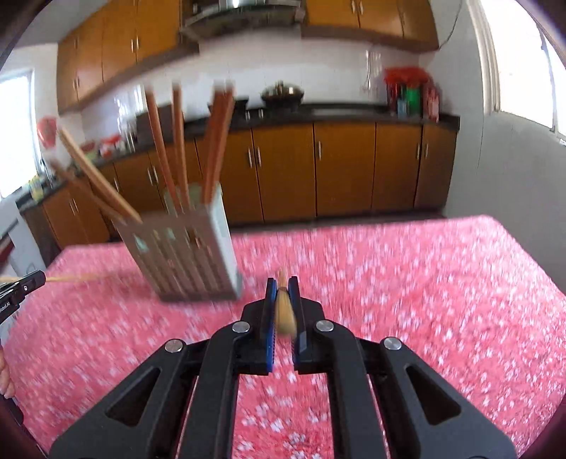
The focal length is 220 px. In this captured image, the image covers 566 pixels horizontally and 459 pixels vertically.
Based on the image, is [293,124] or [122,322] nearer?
[122,322]

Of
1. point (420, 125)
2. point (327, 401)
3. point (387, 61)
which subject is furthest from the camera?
point (387, 61)

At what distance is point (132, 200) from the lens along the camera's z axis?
4.871 feet

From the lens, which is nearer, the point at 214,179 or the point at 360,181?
the point at 214,179

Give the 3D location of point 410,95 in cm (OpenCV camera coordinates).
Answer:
(108.0, -113.9, 135.9)

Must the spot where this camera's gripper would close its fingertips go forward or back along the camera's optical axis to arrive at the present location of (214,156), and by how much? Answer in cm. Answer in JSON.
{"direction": "forward", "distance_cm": 3.6}

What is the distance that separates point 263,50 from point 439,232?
6.257ft

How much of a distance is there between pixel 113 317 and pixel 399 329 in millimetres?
414

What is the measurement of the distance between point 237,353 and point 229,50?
83.22 inches

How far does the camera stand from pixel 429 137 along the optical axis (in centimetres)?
123.5

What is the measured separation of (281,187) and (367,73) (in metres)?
1.362

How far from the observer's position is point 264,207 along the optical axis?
1.557 m

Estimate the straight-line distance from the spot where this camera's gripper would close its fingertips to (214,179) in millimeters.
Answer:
118

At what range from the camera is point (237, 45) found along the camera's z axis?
1354 millimetres

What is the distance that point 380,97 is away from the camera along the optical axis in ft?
5.282

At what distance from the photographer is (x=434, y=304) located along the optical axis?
23.7 cm

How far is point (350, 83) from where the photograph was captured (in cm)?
155.7

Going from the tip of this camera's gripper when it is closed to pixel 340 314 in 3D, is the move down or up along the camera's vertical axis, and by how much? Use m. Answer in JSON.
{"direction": "down", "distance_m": 0.070}

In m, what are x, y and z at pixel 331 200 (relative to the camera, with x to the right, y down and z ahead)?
(0.349, -0.209, 1.537)

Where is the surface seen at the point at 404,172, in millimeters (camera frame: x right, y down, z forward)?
(904, -422, 1401)

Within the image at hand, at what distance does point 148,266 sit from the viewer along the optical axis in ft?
0.804

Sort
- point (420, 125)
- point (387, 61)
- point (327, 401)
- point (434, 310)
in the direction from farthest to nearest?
point (387, 61) → point (420, 125) → point (434, 310) → point (327, 401)

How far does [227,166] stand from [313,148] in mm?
576

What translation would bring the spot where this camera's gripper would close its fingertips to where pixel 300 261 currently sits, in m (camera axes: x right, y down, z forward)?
(0.028, 0.014, 0.219)

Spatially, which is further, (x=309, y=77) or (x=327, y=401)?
(x=309, y=77)

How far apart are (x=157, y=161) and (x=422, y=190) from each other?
2.020 m

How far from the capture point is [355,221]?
159.2 cm
